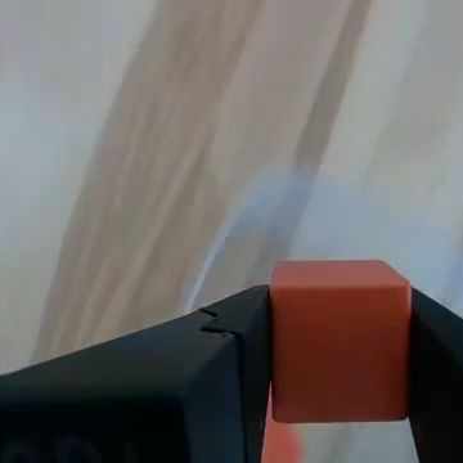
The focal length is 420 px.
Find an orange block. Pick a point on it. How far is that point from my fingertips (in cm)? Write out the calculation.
Where the fingertips would meet: pixel (329, 308), depth: about 11.0 cm
Orange block: pixel (340, 300), depth: about 8.5 cm
Forward = object depth - fingertip depth = 8.5 - 11.0 = -2.5 cm
Right of the fingertips: about 0.0 cm
Down from the fingertips: about -0.6 cm
Straight-line distance = sqrt(forward^2 + right^2 + down^2) = sqrt((-2.5)^2 + 0.0^2 + (-0.6)^2) = 2.6 cm
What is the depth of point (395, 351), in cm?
8.6
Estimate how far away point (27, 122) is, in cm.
19.2
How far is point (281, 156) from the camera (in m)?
0.237
